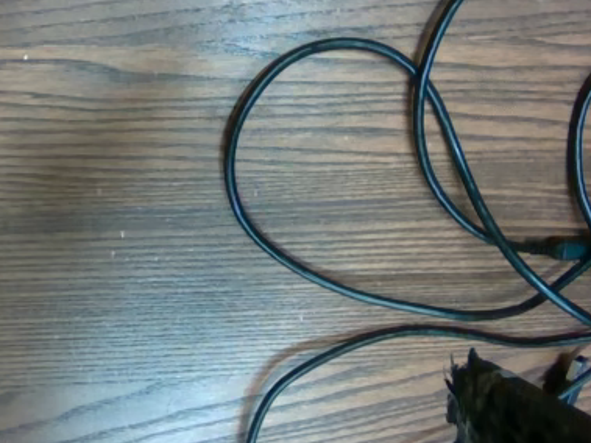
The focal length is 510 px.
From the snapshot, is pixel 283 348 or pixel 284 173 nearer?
pixel 284 173

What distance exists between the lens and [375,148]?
0.24 meters

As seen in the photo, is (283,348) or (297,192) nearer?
(297,192)

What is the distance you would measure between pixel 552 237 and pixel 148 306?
0.21 m

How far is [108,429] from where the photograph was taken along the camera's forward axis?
0.26 meters

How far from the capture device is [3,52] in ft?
0.64

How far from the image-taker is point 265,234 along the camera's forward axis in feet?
0.80

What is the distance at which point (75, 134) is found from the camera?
0.694 feet

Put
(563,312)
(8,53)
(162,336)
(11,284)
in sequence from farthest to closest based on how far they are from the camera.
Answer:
(563,312)
(162,336)
(11,284)
(8,53)

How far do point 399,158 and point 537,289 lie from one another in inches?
3.79

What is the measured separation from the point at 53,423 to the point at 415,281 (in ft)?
0.65

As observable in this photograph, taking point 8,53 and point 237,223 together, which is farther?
point 237,223

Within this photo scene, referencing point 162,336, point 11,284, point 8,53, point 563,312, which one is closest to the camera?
point 8,53

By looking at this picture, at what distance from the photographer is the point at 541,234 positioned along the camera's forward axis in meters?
0.28

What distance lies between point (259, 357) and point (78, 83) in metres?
0.16

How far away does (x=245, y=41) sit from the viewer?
218mm

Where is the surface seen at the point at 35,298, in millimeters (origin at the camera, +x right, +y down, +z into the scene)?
(-124, 37, 227)

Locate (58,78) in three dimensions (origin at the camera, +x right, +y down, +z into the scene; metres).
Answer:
(-0.102, -0.061, 0.203)

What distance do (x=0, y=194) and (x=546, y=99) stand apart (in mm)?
258

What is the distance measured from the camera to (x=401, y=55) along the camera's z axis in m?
0.23

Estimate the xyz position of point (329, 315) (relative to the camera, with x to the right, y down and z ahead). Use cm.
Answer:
(1.6, 4.8, 26.5)

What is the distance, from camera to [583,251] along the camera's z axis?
281 mm

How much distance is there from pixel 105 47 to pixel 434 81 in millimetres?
149
